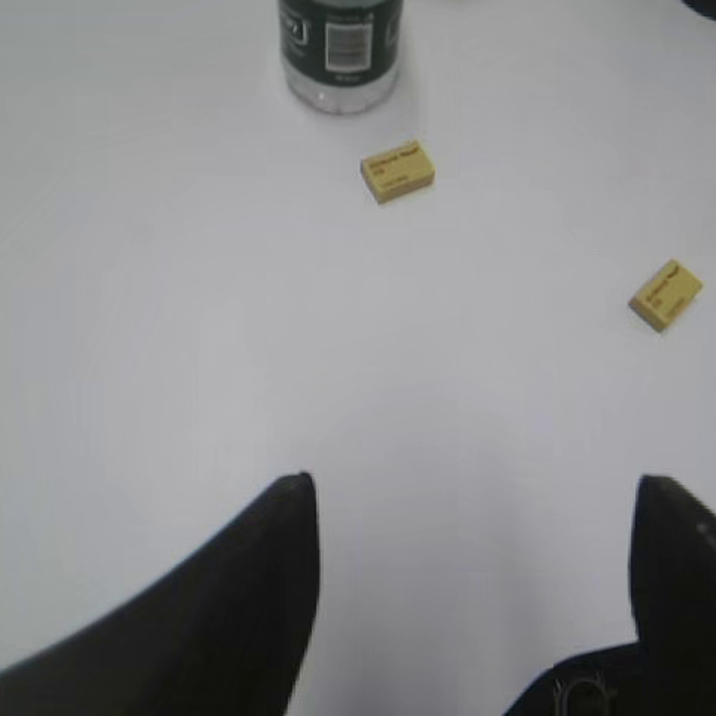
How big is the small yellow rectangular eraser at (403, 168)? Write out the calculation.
True size ≈ 3.3 cm
Edge pixels: (368, 183), (429, 159)
Size in pixels = √((429 − 368)² + (183 − 159)²) = 66 px
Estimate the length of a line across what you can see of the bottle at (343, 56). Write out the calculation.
True size ≈ 5.4 cm
Edge pixels: (282, 56), (397, 56)
Size in pixels = 397 − 282 = 115 px
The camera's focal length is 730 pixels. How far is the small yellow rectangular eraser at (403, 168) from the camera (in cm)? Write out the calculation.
Distance = focal length × true size / size in pixels = 730 × 3.3 / 66 = 36.5 cm
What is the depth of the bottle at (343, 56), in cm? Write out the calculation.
Distance = focal length × true size / size in pixels = 730 × 5.4 / 115 = 34.3 cm
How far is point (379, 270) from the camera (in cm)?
35.1
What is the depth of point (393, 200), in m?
0.37
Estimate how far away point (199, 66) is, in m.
0.38
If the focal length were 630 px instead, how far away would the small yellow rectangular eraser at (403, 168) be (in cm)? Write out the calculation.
Distance = focal length × true size / size in pixels = 630 × 3.3 / 66 = 31.5 cm
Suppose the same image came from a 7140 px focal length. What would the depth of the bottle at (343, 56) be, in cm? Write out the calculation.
Distance = focal length × true size / size in pixels = 7140 × 5.4 / 115 = 335.3 cm
